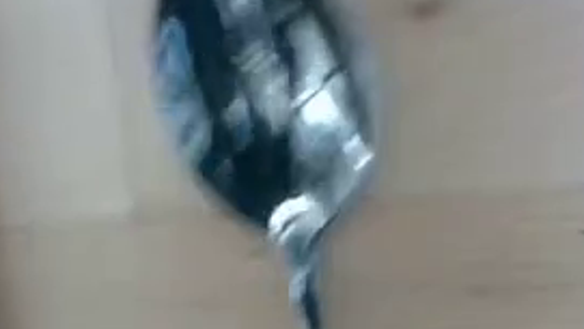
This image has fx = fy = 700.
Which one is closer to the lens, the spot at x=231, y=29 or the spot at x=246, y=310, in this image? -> The spot at x=231, y=29.
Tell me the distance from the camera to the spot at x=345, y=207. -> Around 4.8 inches.
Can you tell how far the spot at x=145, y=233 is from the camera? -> Around 5.0 inches.
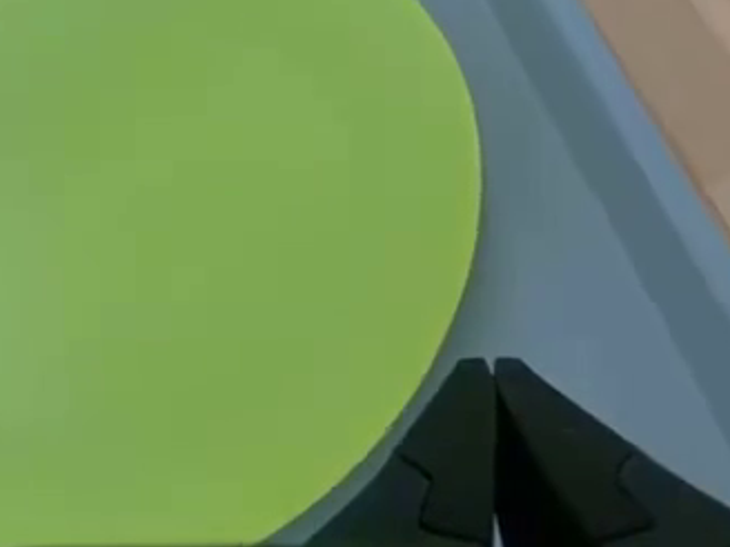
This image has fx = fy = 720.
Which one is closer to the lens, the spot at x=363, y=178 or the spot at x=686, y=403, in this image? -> The spot at x=686, y=403.
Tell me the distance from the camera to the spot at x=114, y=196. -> Around 10.5 inches.
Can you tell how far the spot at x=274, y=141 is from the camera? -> Around 10.1 inches.
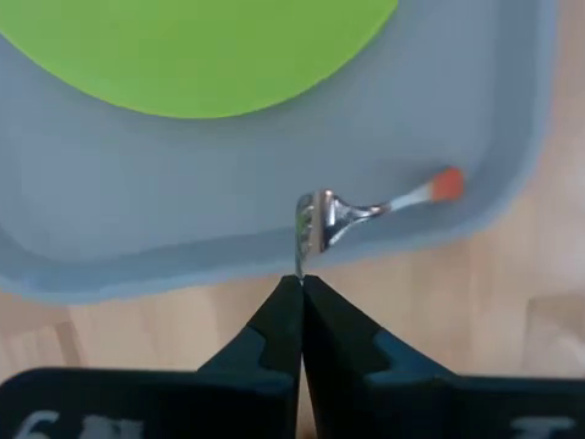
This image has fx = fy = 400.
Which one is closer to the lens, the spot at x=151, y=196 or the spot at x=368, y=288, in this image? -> The spot at x=151, y=196.
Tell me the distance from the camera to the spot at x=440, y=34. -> Around 9.4 inches.
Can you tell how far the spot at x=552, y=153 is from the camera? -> Around 10.9 inches.
